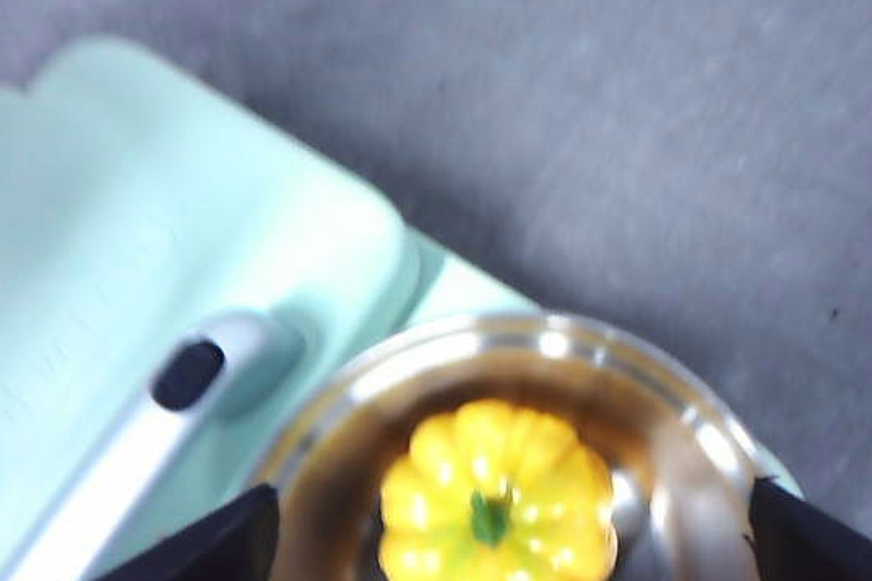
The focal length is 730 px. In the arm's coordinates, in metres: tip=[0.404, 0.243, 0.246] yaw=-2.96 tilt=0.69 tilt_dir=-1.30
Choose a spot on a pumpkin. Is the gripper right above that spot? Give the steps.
Pumpkin: at (494, 526)
Spot straight below the gripper: (535, 533)
Gap right in the image ≈ -0.013 m
Gap up in the image ≈ 0.002 m
Image right, in the arm's axes = (cos(yaw), sin(yaw)) = (cos(-2.96), sin(-2.96)) = (-0.984, -0.181)
Image up, in the arm's axes = (-sin(yaw), cos(yaw)) = (0.181, -0.984)
Move = gap right × image right + gap up × image up = -0.013 × (-0.984, -0.181) + 0.002 × (0.181, -0.984) = (0.013, 0.000) m
Goal = tip + move = (0.404, 0.243) + (0.013, 0.000) = (0.417, 0.243) m
Distance to move = √(0.013² + 0.000²) = 0.013 m
Lined up (within 0.02 m)? 0.013 < 0.02, so yes
